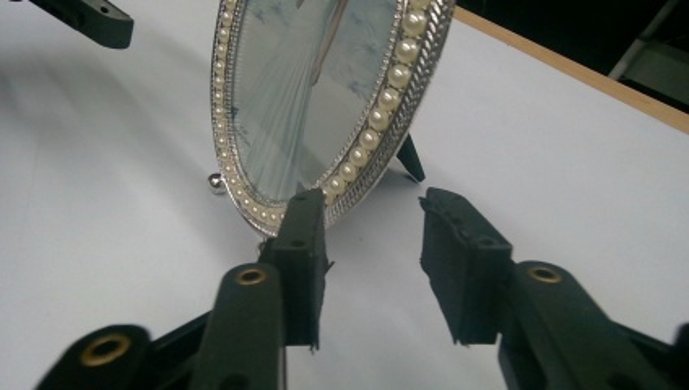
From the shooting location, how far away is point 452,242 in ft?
0.263

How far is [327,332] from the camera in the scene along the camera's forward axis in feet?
0.539

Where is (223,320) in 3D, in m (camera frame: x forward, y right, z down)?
(0.056, -0.019, 0.020)

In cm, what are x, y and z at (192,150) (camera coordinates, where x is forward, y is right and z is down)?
(22.9, -9.8, -2.9)

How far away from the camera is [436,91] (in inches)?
12.45

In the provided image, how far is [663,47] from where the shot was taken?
1.311 metres

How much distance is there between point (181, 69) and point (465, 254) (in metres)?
0.291

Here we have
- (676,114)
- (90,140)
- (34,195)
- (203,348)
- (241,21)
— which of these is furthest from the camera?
(676,114)

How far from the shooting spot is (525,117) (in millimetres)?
308

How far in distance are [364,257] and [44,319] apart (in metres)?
0.147

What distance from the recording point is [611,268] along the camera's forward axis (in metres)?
0.212

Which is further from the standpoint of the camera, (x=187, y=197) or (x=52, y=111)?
(x=52, y=111)

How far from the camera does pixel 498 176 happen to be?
25.2 cm

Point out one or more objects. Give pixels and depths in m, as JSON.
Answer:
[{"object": "long pale dress", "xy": [296, 90], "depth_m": 0.139}]

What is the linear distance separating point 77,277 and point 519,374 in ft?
0.610

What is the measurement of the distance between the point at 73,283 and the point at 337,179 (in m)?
0.139

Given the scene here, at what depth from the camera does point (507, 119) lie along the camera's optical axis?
0.994 feet

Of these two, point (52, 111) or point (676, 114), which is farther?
point (676, 114)
